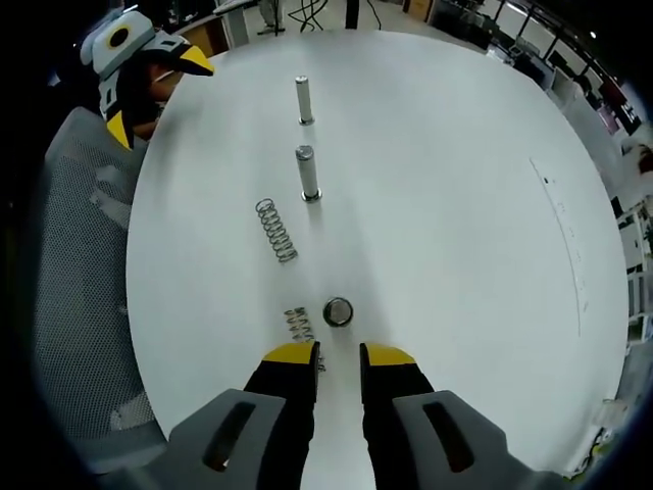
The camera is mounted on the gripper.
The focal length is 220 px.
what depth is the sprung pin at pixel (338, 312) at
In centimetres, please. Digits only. 15.6
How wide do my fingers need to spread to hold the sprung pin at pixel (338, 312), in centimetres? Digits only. 2.2
